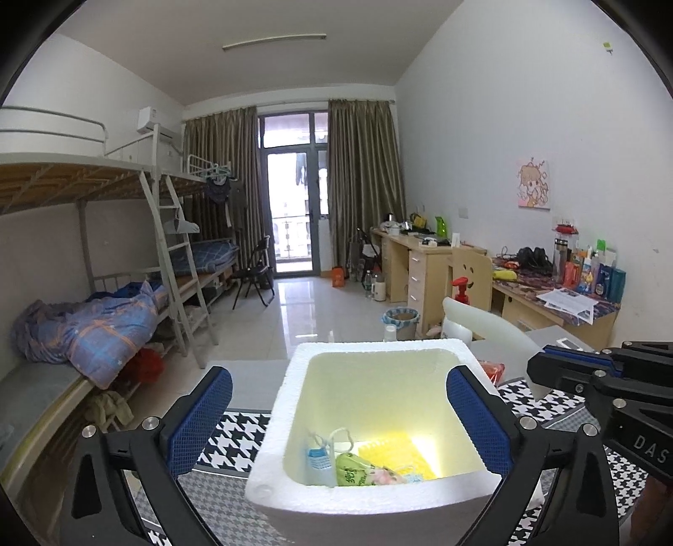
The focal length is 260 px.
Need the farther of the spot at (x=296, y=116) and the spot at (x=426, y=92) from the camera.
a) the spot at (x=426, y=92)
b) the spot at (x=296, y=116)
b
I need to know which is nearer the camera, the spot at (x=478, y=482) or the spot at (x=276, y=280).
a) the spot at (x=276, y=280)
b) the spot at (x=478, y=482)
b
ok so the spot at (x=234, y=486) and the spot at (x=422, y=314), which one is further away from the camera in this shot
a) the spot at (x=234, y=486)
b) the spot at (x=422, y=314)
b
From where this photo was taken, how far away is the spot at (x=267, y=494)?
a) 0.2 m
b) 0.1 m
b
